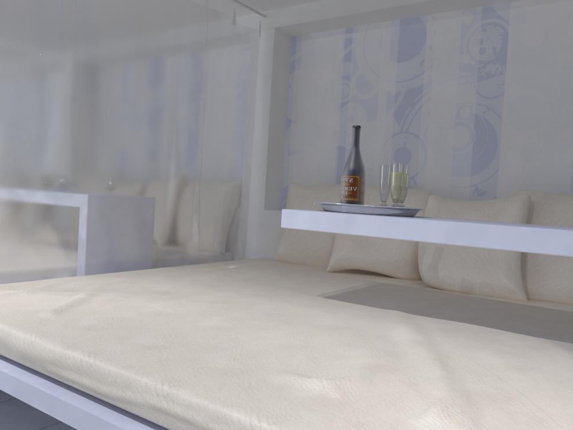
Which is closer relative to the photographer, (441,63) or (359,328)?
(359,328)

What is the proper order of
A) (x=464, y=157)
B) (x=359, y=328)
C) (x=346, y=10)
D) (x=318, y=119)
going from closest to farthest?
(x=359, y=328) → (x=464, y=157) → (x=346, y=10) → (x=318, y=119)

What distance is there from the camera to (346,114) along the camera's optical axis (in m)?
3.27

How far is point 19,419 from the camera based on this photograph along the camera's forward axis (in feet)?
5.64

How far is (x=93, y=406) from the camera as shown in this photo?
45.5 inches

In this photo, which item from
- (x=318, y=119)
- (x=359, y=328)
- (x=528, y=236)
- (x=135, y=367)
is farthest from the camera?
(x=318, y=119)

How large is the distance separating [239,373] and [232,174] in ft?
7.20

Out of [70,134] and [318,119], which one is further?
[318,119]

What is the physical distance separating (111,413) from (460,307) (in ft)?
4.61

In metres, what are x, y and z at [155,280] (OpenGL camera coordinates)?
(-0.56, -0.28, -2.19)

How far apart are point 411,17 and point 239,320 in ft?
7.33

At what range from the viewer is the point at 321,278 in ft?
8.48

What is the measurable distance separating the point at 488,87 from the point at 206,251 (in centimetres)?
182

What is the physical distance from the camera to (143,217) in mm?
2696

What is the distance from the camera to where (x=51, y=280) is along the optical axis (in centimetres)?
207

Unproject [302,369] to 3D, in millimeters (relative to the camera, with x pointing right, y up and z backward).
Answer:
(36, -351, -1178)

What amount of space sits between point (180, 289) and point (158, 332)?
64cm

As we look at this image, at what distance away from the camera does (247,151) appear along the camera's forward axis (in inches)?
131

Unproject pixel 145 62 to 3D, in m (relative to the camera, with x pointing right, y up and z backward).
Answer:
(-0.72, 0.77, -2.62)

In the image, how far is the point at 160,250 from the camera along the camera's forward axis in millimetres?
2838

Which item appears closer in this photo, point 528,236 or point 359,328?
point 528,236

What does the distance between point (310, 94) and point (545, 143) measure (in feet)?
4.81

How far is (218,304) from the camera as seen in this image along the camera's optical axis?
180 centimetres
